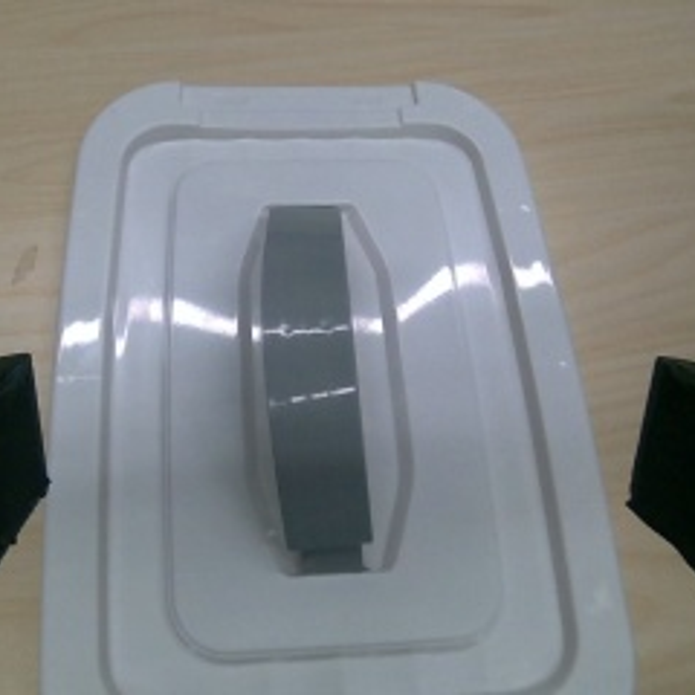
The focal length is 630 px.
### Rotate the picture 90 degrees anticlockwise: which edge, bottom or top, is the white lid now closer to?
Bottom.

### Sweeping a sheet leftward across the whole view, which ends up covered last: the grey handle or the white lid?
The white lid.

